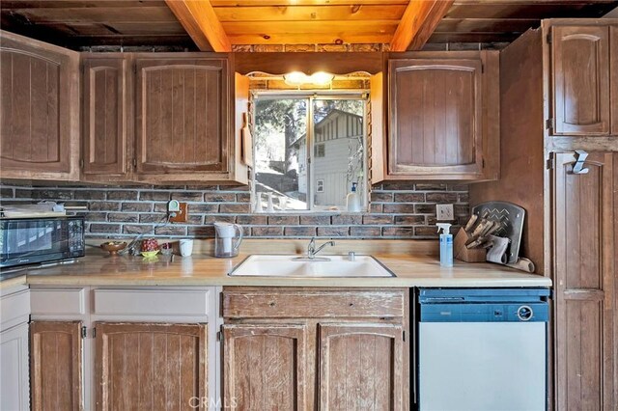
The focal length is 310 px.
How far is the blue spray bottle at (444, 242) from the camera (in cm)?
162.1
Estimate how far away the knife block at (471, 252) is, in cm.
173.5
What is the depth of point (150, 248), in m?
1.86
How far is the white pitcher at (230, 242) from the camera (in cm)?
187.7
